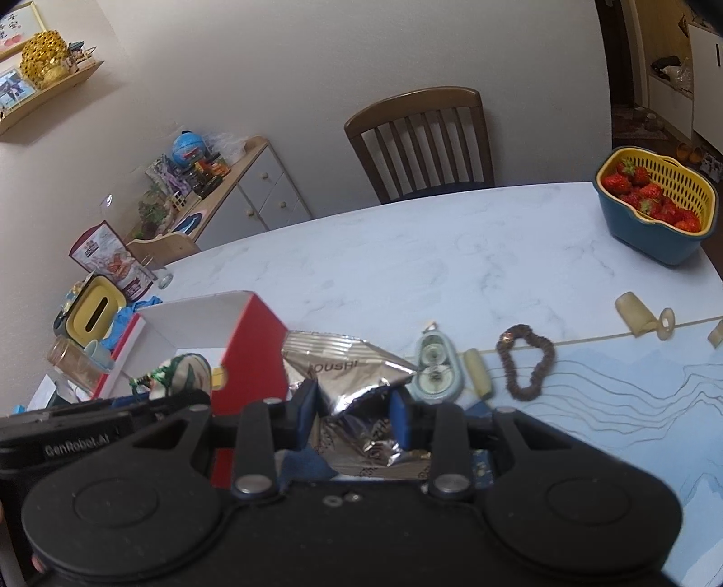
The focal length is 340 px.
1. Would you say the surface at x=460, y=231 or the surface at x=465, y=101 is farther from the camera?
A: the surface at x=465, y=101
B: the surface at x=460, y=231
A
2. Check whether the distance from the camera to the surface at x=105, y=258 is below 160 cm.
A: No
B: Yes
B
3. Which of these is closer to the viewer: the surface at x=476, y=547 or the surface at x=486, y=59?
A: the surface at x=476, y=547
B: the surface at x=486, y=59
A
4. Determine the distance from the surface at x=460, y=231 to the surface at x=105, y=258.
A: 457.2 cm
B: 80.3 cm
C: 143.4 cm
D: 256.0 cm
B
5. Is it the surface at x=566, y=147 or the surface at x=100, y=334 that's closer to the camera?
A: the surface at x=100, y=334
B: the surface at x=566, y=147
A
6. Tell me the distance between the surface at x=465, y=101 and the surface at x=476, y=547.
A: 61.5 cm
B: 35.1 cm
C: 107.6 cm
C
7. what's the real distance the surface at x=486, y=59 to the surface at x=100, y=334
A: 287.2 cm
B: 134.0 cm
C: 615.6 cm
B
